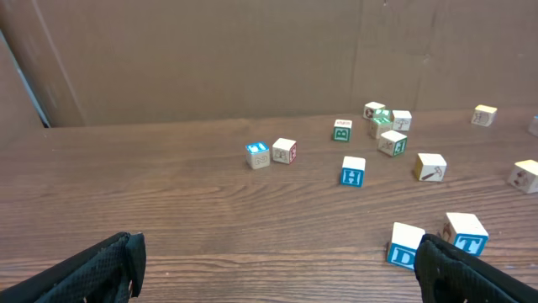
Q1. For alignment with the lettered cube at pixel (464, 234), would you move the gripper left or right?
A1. right

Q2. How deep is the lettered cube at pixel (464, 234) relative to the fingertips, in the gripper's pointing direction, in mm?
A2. 135 mm

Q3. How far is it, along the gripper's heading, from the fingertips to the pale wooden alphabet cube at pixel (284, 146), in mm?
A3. 328 mm

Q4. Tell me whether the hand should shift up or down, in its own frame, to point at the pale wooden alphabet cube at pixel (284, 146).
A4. down

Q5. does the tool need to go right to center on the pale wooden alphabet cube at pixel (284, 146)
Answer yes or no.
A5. yes

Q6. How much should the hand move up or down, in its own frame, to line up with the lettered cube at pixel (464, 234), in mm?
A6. down by 119 mm

